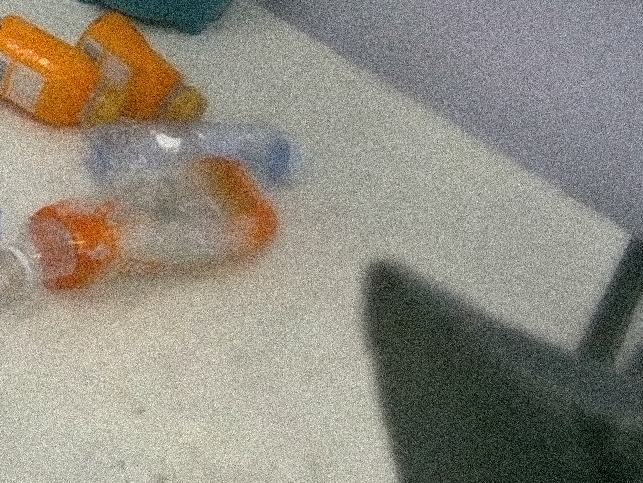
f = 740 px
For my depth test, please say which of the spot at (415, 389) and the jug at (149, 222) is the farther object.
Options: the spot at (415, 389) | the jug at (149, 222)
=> the jug at (149, 222)
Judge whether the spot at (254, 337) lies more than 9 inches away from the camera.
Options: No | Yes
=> Yes
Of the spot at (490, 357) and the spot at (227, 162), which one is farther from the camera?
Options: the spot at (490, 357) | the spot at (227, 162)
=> the spot at (227, 162)
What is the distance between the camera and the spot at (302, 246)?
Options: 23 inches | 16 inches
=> 23 inches
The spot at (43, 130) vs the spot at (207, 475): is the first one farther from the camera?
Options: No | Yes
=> Yes
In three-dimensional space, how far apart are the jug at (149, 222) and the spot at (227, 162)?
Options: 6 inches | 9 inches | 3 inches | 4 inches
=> 4 inches
